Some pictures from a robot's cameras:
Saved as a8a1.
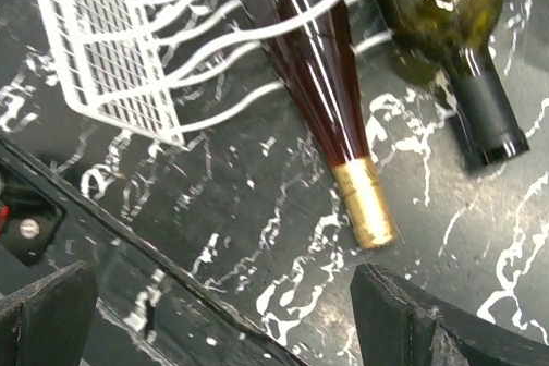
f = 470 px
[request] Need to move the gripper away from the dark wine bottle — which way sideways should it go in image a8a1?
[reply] left
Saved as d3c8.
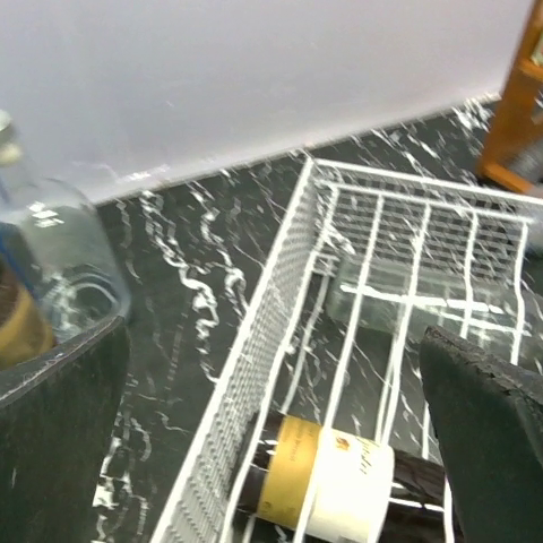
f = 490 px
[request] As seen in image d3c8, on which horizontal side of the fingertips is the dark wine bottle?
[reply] right
